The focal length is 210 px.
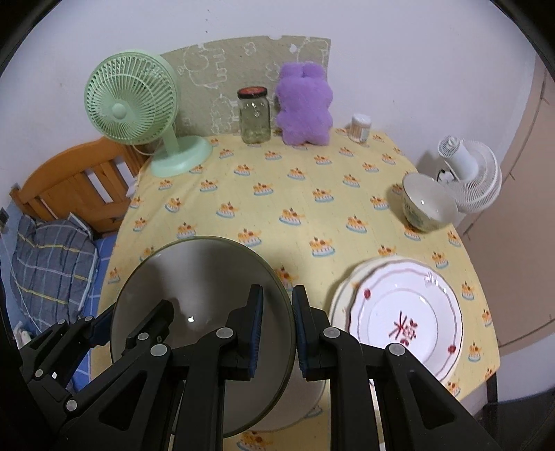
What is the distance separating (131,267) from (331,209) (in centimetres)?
37.2

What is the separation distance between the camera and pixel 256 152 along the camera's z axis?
482mm

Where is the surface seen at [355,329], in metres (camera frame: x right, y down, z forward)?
(0.088, 0.101, 0.210)

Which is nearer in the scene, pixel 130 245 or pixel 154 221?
pixel 130 245

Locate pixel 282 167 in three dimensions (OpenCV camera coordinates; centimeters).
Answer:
(1.4, -15.3, 44.6)

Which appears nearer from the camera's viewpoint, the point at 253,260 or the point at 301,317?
the point at 301,317

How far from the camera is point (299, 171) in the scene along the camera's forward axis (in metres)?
0.437

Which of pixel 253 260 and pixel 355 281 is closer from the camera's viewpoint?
pixel 253 260

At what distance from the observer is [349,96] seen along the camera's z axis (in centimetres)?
48.4

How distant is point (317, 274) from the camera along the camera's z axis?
30.3 cm

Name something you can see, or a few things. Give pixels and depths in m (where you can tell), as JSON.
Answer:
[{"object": "small cream bowl", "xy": [428, 204], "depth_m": 0.340}, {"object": "glass jar", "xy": [255, 116]}, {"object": "purple plush toy", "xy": [305, 103], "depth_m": 0.420}, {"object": "green fan", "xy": [139, 110], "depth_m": 0.269}, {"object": "white fan", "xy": [468, 176]}, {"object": "small container", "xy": [361, 128], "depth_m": 0.479}]

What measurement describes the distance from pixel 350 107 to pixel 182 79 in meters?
0.472

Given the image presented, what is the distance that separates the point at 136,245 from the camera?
1.105 ft

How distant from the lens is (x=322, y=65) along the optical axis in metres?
0.409

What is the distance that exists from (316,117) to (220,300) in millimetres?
455

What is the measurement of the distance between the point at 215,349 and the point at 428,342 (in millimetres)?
283

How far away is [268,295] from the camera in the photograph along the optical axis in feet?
0.396

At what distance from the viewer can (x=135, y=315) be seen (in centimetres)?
12.6
